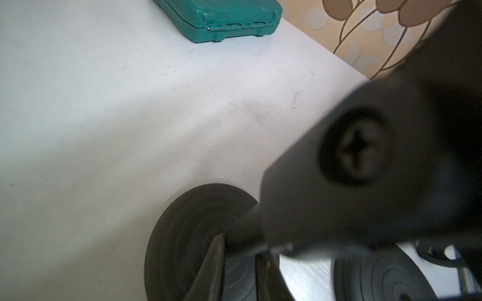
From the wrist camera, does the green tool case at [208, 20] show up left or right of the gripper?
Left

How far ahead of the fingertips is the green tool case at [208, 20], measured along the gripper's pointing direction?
About 11.2 inches

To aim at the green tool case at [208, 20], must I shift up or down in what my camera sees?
Up

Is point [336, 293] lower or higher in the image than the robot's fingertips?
Lower

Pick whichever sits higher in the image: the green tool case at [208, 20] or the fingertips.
The green tool case at [208, 20]

